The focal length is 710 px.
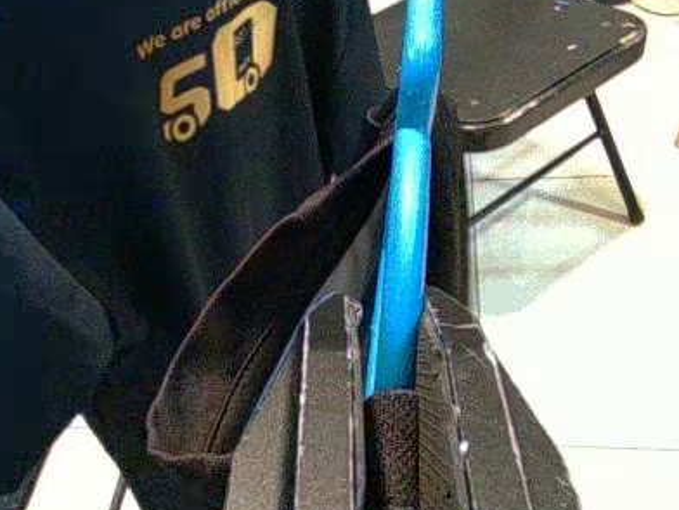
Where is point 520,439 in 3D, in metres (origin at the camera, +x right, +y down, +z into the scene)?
(0.019, 0.019, 0.075)

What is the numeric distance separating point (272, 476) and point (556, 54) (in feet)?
3.356

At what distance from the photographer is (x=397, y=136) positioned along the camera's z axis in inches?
4.14

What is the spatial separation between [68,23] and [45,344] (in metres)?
0.180

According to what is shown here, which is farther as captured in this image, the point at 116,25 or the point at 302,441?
the point at 116,25

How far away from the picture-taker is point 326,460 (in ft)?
0.234

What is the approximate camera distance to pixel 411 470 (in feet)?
0.275

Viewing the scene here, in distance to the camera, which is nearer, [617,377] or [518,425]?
[518,425]

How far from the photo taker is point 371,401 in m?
0.090

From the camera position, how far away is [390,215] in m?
0.103

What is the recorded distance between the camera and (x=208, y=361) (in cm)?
15.1

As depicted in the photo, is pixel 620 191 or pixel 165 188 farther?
pixel 620 191

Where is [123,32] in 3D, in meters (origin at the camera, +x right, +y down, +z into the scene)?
(-0.129, -0.133, 0.411)

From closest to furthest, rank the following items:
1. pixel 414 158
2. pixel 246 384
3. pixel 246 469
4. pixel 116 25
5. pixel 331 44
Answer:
pixel 246 469, pixel 414 158, pixel 246 384, pixel 116 25, pixel 331 44

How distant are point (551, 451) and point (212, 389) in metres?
0.091

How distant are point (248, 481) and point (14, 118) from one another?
0.353 metres

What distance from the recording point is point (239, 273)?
15.1cm

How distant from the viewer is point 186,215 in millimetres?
515

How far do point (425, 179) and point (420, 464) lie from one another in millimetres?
41

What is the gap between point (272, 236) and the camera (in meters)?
0.151

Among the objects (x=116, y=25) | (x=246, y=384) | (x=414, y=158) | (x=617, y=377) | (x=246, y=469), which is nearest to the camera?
(x=246, y=469)

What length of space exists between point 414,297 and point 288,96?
495 mm

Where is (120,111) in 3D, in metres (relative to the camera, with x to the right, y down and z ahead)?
(-0.138, -0.090, 0.434)
